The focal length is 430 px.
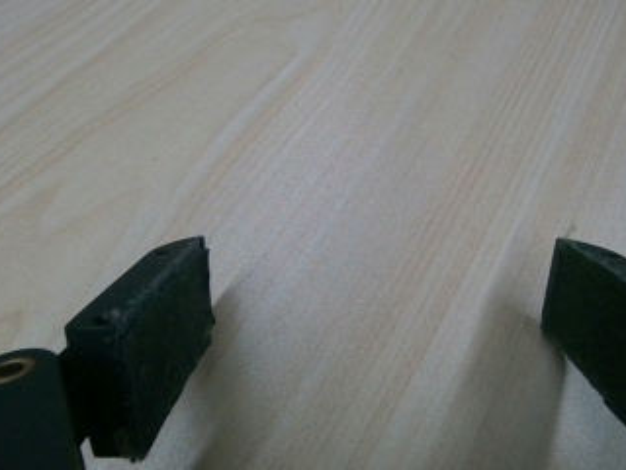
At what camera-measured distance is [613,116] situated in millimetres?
128

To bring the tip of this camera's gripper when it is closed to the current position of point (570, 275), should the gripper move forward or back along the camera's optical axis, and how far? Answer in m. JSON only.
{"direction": "back", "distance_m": 0.033}

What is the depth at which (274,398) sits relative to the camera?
95 mm

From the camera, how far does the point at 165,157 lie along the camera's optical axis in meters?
0.129

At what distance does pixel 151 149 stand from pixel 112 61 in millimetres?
45

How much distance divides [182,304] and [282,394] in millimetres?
34

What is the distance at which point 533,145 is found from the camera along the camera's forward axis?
124 millimetres

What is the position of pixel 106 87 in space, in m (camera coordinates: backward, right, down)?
(-0.145, -0.068, -0.049)

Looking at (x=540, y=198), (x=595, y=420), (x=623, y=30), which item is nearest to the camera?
(x=595, y=420)

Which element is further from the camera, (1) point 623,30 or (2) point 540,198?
(1) point 623,30

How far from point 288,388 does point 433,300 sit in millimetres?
41

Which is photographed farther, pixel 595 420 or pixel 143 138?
pixel 143 138

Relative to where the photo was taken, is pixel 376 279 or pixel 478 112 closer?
pixel 376 279

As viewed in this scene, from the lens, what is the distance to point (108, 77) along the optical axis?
0.147 meters

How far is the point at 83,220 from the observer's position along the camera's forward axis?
0.394 ft

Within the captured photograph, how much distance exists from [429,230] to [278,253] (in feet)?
0.134

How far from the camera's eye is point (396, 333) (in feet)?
0.329

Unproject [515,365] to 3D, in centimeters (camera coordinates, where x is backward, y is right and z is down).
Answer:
(-9.5, 4.7, 3.0)

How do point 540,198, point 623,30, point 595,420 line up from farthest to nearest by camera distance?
point 623,30
point 540,198
point 595,420

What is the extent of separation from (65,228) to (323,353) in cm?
7.8

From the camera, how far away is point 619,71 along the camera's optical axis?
13.8cm

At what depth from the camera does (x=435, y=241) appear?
0.365 ft

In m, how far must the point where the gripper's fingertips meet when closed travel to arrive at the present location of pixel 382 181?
0.025

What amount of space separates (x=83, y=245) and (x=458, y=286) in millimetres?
99

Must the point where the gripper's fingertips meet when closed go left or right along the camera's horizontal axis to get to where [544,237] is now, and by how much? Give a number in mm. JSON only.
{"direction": "right", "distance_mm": 45}

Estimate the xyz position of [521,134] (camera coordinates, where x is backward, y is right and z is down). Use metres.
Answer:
(-0.127, 0.064, -0.031)

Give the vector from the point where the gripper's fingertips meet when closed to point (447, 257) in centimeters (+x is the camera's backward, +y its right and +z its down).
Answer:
(0.4, 1.8, -0.2)
